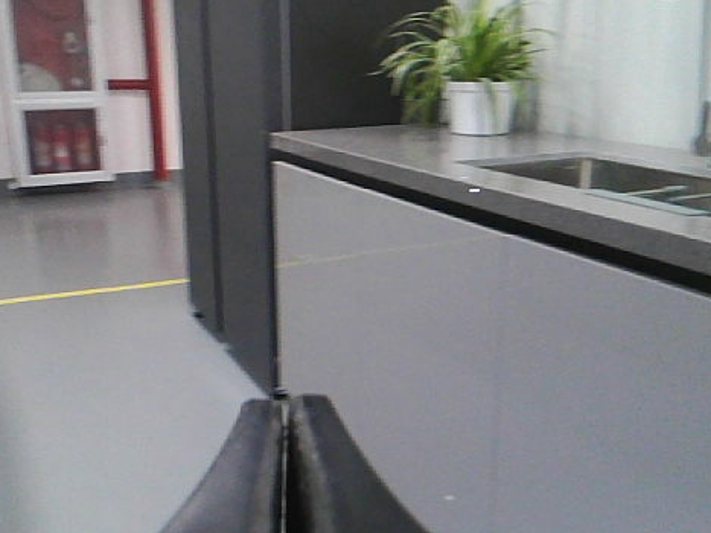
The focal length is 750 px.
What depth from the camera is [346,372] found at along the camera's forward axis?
1816mm

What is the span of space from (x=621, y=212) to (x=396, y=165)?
1.721 ft

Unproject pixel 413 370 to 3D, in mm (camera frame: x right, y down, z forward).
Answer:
(114, 209, 1536)

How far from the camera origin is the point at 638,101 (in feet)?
5.777

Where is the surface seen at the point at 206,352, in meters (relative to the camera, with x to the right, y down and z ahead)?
(-0.539, 0.311, 2.688)

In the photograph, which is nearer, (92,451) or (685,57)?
(685,57)

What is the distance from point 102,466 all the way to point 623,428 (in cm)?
135.9

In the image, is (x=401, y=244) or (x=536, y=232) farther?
(x=401, y=244)

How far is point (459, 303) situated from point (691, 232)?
0.468m

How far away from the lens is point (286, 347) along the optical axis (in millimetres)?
2134

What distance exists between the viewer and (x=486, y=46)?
74.35 inches

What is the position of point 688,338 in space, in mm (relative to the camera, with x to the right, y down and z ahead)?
(401, 87, 965)

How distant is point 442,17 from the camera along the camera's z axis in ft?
6.825

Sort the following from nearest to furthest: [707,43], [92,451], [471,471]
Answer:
[471,471] < [707,43] < [92,451]

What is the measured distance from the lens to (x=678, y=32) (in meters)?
1.651

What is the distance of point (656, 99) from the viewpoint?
5.646ft

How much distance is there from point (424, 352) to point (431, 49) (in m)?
0.912

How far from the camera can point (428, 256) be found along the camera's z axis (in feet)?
4.692

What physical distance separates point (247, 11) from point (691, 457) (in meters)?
1.604

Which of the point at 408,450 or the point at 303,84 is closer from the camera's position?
the point at 408,450

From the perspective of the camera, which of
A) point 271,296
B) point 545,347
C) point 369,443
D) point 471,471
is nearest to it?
point 545,347

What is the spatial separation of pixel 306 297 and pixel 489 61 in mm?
746

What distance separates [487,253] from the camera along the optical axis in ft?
4.183
